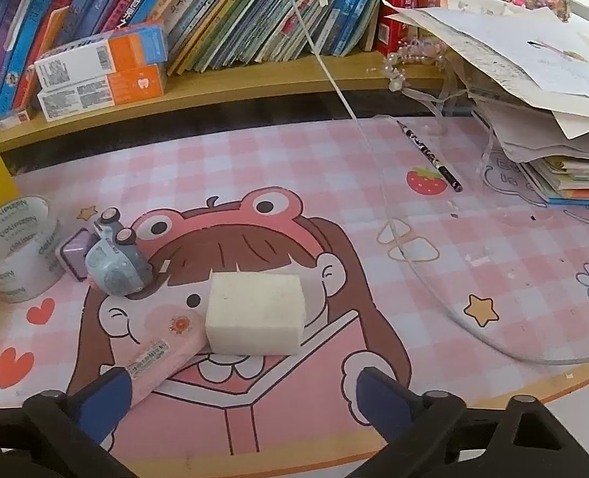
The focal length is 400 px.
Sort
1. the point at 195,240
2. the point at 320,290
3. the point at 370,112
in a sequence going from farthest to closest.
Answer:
the point at 370,112
the point at 195,240
the point at 320,290

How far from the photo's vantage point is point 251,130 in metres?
0.415

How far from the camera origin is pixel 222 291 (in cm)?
22.3

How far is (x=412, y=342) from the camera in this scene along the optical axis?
0.230 m

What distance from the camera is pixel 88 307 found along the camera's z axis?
0.251 m

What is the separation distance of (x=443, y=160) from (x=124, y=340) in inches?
12.71

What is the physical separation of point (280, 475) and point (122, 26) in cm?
46.1

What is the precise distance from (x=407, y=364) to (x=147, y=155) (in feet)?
1.049

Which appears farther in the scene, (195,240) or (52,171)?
(52,171)

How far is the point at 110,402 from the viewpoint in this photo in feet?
0.340

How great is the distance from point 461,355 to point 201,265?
0.185 meters

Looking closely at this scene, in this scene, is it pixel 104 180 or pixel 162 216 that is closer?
pixel 162 216

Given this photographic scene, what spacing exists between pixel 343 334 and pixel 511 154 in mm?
224

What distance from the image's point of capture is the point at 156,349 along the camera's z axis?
0.207 m

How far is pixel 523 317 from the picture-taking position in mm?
240

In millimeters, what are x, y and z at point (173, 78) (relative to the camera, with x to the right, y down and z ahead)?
(-137, -194, 435)

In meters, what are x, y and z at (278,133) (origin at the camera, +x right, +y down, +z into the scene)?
(-0.015, -0.111, 0.408)

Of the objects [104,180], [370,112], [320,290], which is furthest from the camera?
[370,112]

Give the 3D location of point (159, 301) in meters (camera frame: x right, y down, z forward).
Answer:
(-0.090, 0.041, 0.254)

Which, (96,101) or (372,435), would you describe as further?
(96,101)

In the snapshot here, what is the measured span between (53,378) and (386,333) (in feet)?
0.698

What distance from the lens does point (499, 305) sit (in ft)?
0.813

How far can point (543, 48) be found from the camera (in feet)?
1.029
